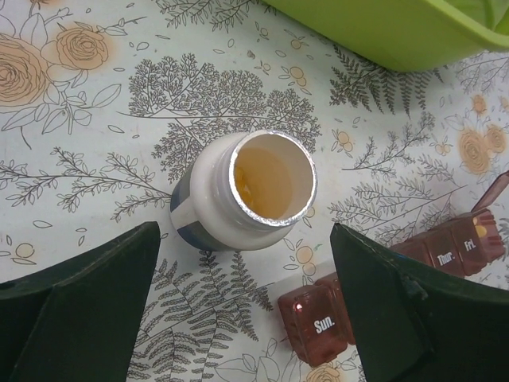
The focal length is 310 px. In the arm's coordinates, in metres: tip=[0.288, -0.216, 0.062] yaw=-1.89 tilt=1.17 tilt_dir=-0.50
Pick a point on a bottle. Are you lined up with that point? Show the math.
Bottle: pixel (255, 182)
Going straight down, the gripper lands at: (245, 231)
Gap right in the image ≈ -0.006 m (as if seen from straight overhead; perspective puts the point's pixel right of the landing spot)
Gap up in the image ≈ 0.017 m
Image right, in the arm's axes = (cos(yaw), sin(yaw)) = (cos(-1.89), sin(-1.89)) = (-0.314, -0.949)
Image up, in the arm's axes = (-sin(yaw), cos(yaw)) = (0.949, -0.314)
Move = gap right · image right + gap up · image up = -0.006 · (-0.314, -0.949) + 0.017 · (0.949, -0.314) = (0.018, 0.000) m
Goal = tip + move = (0.288, -0.216) + (0.018, 0.000) = (0.306, -0.216) m
Distance to move = √(0.018² + 0.000²) = 0.018 m
Lined up (within 0.02 m)? 0.018 < 0.02, so yes
